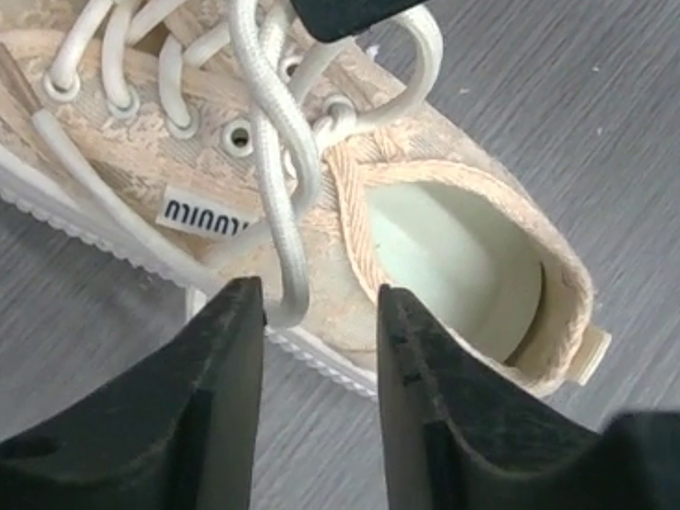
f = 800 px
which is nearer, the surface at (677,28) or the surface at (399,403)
the surface at (399,403)

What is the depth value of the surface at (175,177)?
approx. 19.9cm

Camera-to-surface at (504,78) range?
approx. 29.2cm

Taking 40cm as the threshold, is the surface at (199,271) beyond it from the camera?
no

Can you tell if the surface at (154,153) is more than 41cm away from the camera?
no

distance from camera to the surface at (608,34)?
approx. 30.5cm

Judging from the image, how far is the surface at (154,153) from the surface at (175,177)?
approx. 0.8cm

